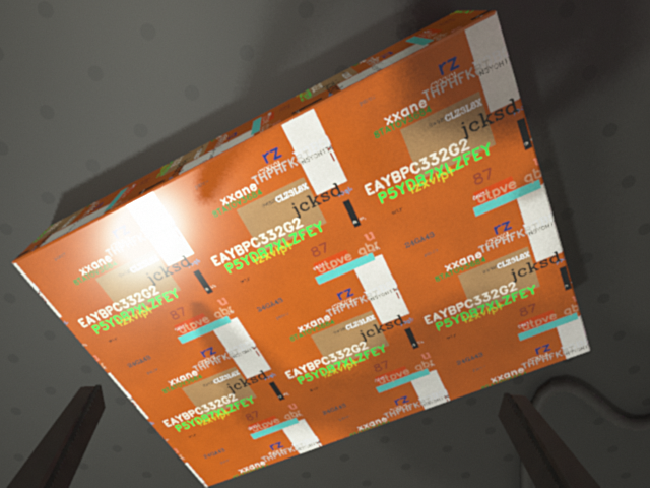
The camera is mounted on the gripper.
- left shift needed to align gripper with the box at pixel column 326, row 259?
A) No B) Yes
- A)
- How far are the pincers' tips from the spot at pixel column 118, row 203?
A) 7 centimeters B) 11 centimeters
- B)
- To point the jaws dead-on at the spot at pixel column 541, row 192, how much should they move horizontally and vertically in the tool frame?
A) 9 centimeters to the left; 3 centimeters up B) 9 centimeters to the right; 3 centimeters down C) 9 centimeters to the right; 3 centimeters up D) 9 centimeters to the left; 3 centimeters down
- C)
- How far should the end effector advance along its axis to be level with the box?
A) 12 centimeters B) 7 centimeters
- B)
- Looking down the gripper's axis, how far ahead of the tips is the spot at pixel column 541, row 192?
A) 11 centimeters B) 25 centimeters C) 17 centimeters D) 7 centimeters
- D)
